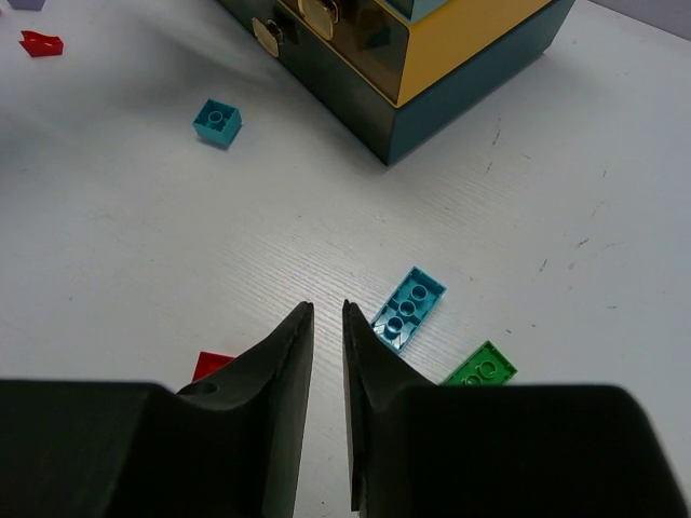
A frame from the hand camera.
what depth is the teal brick @ (408,309) at
Give it in millimetres. Number only.
338
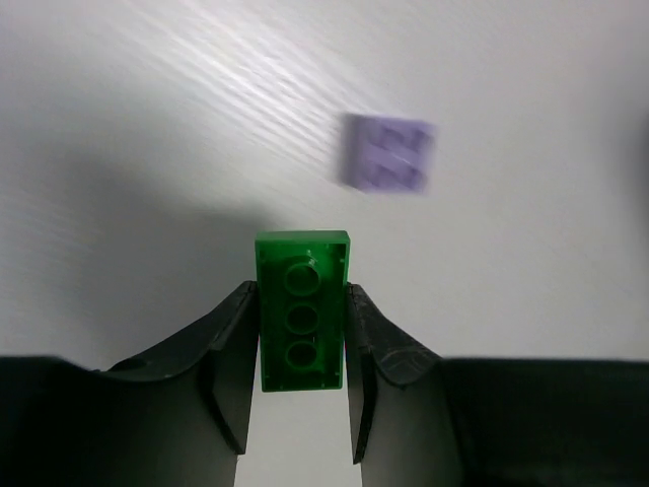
what depth is the spot at pixel (514,149) at
Give it in millimetres. Number only.
229
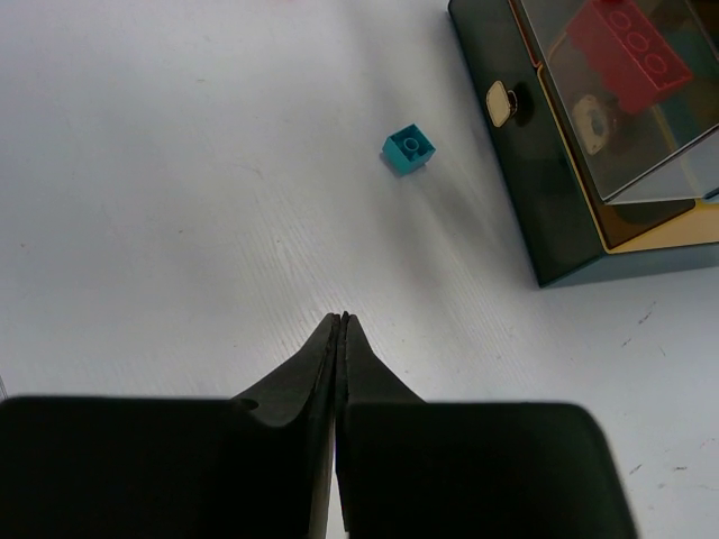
what depth is the spot at pixel (435,103) at
Give it in millimetres. Number only.
432
